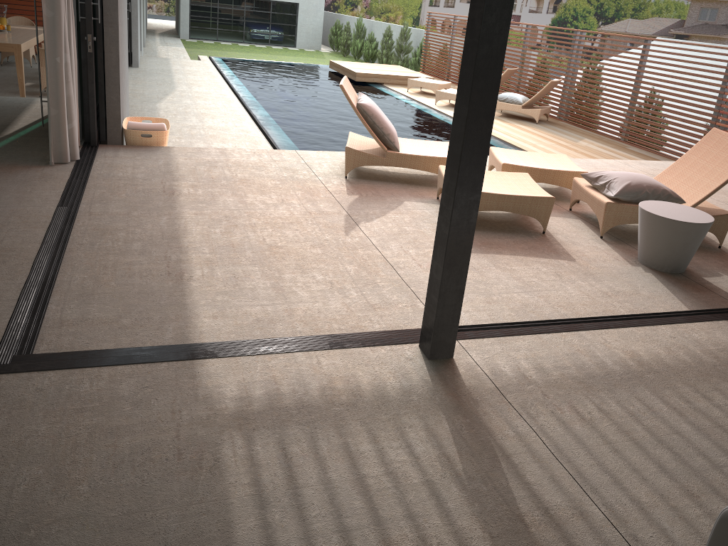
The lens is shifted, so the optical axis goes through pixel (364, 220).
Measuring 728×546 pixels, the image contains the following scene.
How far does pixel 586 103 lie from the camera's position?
11.8 meters

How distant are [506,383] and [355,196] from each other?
8.85 ft

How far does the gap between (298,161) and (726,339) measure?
12.9 ft

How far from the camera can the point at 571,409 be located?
2.60 metres

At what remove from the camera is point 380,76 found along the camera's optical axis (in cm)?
1494

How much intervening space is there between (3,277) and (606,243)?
3944 millimetres

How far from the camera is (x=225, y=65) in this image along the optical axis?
613 inches

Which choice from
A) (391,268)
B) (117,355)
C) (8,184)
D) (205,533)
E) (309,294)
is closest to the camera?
(205,533)

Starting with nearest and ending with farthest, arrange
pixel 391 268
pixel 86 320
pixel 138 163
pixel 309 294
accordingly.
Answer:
pixel 86 320 → pixel 309 294 → pixel 391 268 → pixel 138 163

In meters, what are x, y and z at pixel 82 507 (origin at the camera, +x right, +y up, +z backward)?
(-0.83, -0.85, -1.86)

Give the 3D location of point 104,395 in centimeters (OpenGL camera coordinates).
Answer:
(-98, -66, -237)

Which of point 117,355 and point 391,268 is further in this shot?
point 391,268

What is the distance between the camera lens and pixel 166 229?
406cm

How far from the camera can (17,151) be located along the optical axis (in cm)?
532

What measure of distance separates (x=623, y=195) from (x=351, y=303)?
2515 millimetres

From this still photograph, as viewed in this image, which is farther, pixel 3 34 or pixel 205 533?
pixel 3 34

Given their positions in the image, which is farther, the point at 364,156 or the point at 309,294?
the point at 364,156

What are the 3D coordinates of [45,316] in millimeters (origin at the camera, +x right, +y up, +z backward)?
(-1471, -442, -2899)

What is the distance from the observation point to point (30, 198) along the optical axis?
14.1ft

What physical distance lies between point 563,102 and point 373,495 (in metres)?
11.5

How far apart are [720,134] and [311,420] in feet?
14.5

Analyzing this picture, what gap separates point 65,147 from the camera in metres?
5.09

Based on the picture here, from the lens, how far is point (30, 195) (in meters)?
4.34
